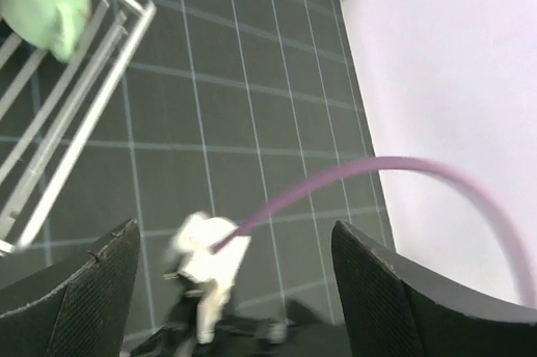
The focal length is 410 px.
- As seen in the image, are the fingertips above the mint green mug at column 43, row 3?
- No.
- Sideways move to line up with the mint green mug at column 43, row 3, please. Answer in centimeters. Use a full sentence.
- The TCP must translate sideways to align with the mint green mug at column 43, row 3, by 17.5 cm to the left.
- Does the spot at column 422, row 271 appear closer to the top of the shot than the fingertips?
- No.
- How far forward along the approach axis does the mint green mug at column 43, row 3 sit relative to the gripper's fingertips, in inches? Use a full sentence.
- Along where the gripper points, the separation between its tips and the mint green mug at column 43, row 3 is 10.8 in.
